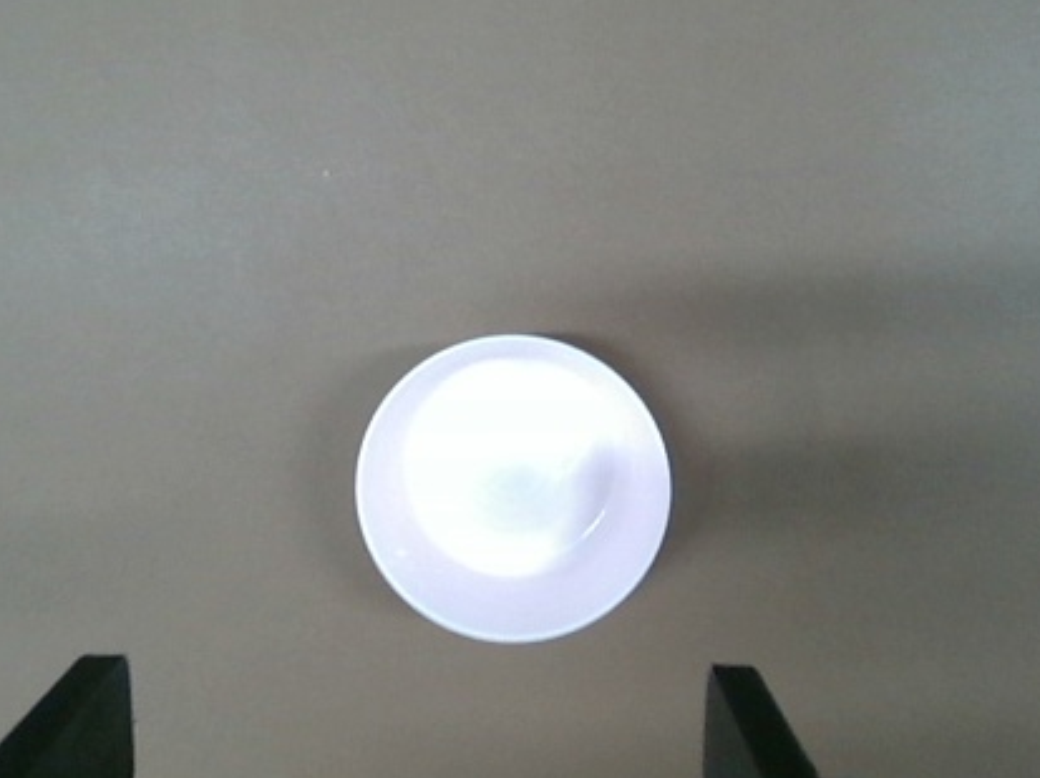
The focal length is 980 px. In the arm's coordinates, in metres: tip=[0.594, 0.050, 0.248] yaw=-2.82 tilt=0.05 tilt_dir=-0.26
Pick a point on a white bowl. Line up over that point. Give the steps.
White bowl: at (514, 464)
Where the gripper would land: (484, 463)
Offset right in the image: about 0.013 m
Offset up in the image: about 0.000 m
Image right, in the arm's axes = (cos(yaw), sin(yaw)) = (cos(-2.82), sin(-2.82)) = (-0.949, -0.316)
Image up, in the arm's axes = (-sin(yaw), cos(yaw)) = (0.316, -0.949)
Move = offset right * image right + offset up * image up = 0.013 * (-0.949, -0.316) + 0.000 * (0.316, -0.949) = (-0.012, -0.004) m
New position = tip + move = (0.594, 0.050) + (-0.012, -0.004) = (0.582, 0.046) m
Length of the move = sqrt((-0.012)^2 + (-0.004)^2) = 0.013 m
Already lined up (within 0.02 m)? 0.013 < 0.02, so yes
